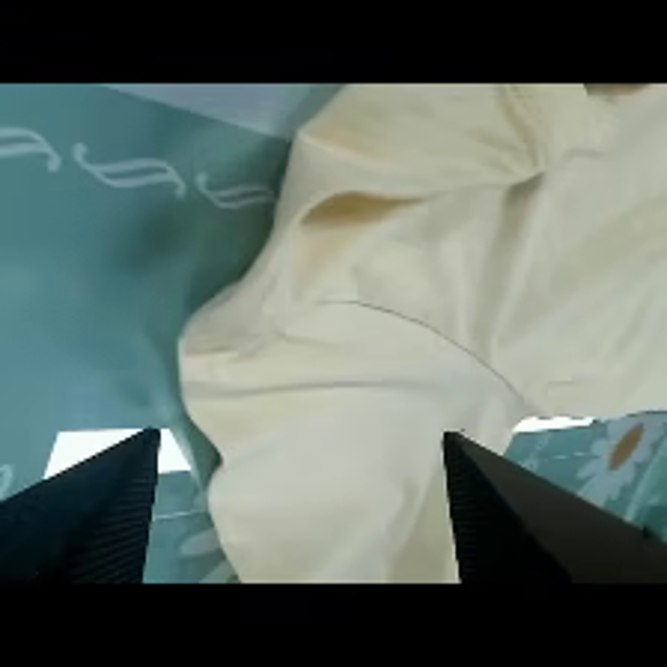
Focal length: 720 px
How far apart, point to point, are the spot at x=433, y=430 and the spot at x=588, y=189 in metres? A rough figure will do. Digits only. 0.13
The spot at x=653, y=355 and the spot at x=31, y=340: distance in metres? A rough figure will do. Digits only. 0.40
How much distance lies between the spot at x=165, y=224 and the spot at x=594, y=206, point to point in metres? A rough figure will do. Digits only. 0.22
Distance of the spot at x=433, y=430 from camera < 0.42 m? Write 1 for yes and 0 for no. 1
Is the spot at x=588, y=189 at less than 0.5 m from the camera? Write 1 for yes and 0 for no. 1
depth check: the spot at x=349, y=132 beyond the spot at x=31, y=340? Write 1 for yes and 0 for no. 1
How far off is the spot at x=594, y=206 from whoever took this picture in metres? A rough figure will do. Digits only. 0.34
